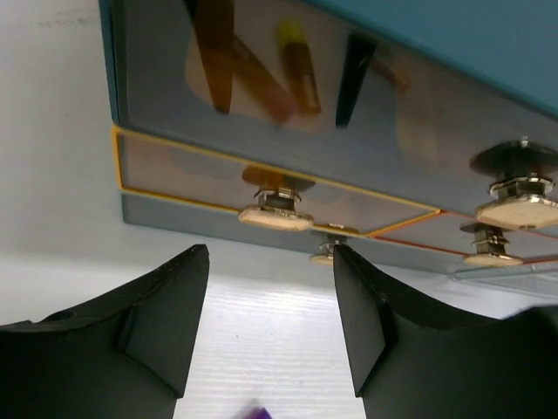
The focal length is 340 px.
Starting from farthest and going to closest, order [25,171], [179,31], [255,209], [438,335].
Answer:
[25,171], [255,209], [179,31], [438,335]

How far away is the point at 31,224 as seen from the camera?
0.782ft

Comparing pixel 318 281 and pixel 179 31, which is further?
pixel 318 281

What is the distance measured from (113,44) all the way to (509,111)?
0.11 m

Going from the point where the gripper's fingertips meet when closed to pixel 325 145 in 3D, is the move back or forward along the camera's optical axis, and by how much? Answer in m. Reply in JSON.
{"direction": "back", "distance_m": 0.021}

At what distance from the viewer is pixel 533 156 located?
0.12 meters

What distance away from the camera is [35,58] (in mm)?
269

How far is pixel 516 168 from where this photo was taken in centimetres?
13.3

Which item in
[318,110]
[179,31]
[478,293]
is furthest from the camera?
[478,293]

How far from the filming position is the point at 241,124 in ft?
0.39

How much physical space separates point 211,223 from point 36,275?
12.4 centimetres

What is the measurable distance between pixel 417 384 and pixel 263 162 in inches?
4.10

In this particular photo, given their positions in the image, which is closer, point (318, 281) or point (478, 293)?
point (318, 281)

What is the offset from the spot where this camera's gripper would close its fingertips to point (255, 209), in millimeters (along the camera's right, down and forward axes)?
(-7, -18, 22)

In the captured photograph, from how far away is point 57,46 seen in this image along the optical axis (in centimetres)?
27.9

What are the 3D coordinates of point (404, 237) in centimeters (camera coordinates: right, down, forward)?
(8.8, 1.7, 24.3)

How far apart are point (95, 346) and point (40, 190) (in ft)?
0.78

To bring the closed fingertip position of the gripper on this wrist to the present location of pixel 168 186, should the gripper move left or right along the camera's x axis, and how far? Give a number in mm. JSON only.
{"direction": "left", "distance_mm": 54}

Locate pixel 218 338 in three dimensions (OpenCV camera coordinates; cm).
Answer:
(-5.0, 9.7, 26.7)

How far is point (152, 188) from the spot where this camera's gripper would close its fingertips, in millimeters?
79

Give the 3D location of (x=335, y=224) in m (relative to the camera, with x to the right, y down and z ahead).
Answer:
(0.035, 0.007, 0.226)

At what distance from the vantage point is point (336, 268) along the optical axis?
0.458 ft

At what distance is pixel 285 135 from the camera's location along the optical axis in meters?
0.12

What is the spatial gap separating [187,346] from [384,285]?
0.07 meters

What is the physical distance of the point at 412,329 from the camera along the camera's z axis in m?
0.06

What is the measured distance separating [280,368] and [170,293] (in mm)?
210

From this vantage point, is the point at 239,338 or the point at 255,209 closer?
the point at 255,209
